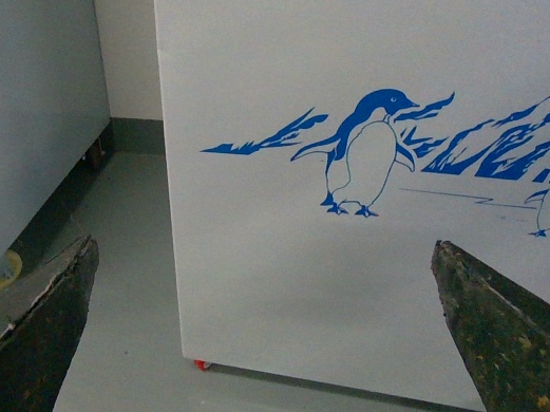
Prompt: gripper to the fridge at (361, 58): go left or go right?
Response: right

Prompt: Estimate how far from the lens the fridge at (361, 58) is. Report lengths in cm. No need to be exact. Leave out the unit.
Response: 33

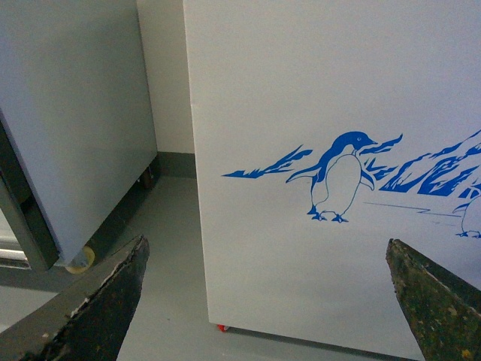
Prompt: gripper to the penguin-and-mountain decal: go left or go right?
Response: right

Prompt: Estimate how far from the lens the fridge at (336, 109) is. Report lengths in cm. No need to be exact. Leave out the unit.
Response: 33

